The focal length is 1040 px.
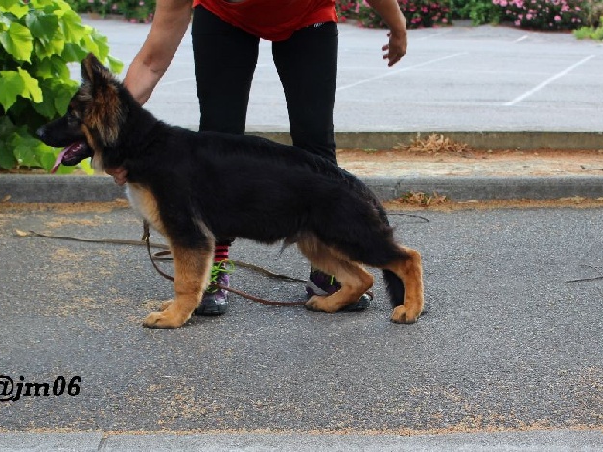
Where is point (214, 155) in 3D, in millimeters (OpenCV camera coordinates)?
(-405, -327, 4820)

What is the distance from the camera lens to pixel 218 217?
4.84 meters

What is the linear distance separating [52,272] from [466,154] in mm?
4240

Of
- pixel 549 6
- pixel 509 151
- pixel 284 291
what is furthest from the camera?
pixel 549 6

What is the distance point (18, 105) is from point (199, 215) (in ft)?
10.5

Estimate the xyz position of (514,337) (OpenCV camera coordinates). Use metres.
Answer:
(0.96, 0.51, 4.73)

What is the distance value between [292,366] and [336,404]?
0.48m

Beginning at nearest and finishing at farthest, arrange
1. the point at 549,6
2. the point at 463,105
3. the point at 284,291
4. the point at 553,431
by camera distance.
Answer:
the point at 553,431 → the point at 284,291 → the point at 463,105 → the point at 549,6

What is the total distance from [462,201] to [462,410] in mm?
3868

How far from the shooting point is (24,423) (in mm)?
3708

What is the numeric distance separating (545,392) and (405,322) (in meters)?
1.00

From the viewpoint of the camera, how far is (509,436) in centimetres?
359

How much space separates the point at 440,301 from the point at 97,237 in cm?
237

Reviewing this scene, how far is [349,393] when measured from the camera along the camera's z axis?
4.01m

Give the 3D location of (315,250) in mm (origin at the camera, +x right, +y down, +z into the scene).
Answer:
(69, 118, 5007)

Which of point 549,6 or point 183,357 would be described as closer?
point 183,357

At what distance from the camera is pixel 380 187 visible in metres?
7.48

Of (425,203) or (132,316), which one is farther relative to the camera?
(425,203)

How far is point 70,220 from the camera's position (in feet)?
22.8

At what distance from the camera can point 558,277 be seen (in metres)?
5.74

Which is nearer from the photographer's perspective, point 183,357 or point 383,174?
point 183,357

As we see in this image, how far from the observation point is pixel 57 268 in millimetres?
5864

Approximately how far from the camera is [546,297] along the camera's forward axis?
17.6ft
